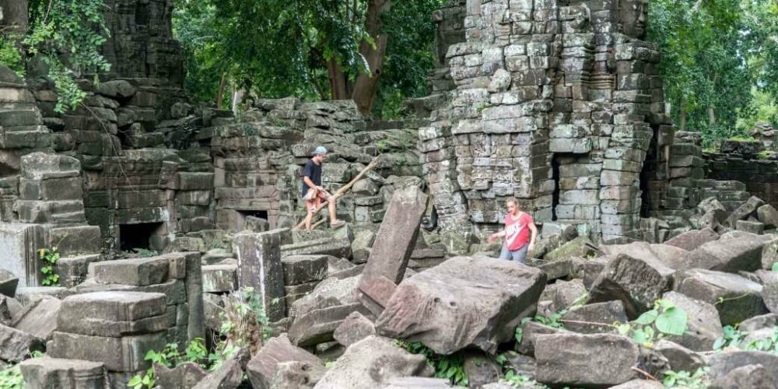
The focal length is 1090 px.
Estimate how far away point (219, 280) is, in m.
11.070
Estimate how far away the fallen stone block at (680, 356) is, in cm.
692.2
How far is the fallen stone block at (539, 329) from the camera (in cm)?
772.7
